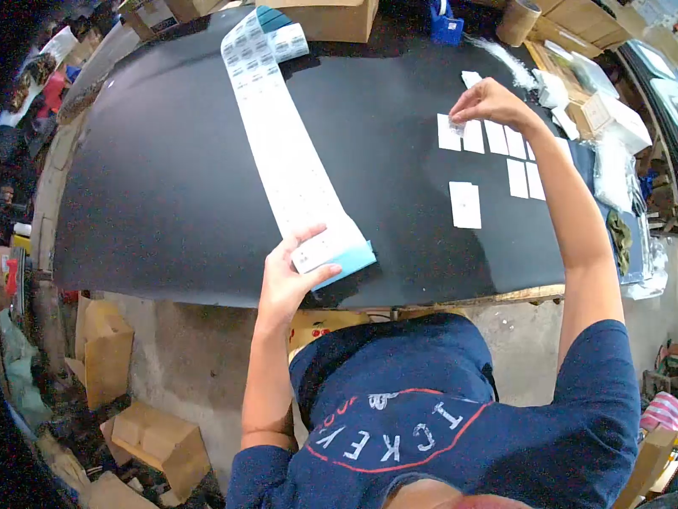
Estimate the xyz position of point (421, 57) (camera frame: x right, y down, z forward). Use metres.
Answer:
(0.152, -0.406, 0.402)

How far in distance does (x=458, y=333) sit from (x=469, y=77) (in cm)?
50.7

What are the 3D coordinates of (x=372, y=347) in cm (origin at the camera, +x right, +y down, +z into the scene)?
(5.2, 15.3, 40.4)

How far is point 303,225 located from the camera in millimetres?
352

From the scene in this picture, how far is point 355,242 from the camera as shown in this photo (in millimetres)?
344

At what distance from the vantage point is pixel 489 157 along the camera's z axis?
1.220ft

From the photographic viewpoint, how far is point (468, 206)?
0.362 metres

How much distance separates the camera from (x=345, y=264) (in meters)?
0.338

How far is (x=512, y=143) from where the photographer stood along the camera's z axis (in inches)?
14.58

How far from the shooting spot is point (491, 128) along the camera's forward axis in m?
0.376

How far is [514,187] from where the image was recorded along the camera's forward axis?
1.183ft

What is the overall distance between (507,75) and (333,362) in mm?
687

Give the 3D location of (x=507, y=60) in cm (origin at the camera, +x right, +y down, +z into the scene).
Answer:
(36.4, -45.1, 37.3)

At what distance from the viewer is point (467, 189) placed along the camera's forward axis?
0.365 meters

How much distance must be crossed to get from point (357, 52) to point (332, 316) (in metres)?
0.524
